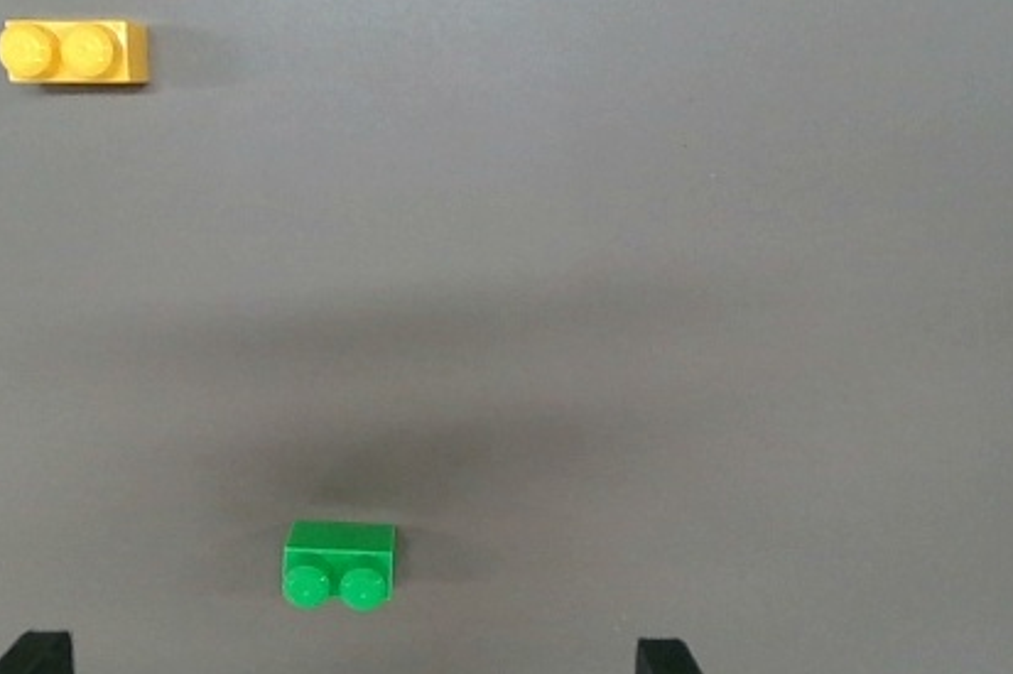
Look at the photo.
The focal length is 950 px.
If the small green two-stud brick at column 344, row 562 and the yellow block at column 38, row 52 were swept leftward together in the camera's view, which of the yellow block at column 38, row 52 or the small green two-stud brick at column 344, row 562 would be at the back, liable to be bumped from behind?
the small green two-stud brick

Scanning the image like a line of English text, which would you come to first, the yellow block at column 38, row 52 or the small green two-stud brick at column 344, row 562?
the yellow block

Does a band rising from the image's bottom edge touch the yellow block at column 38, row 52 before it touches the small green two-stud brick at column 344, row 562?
no

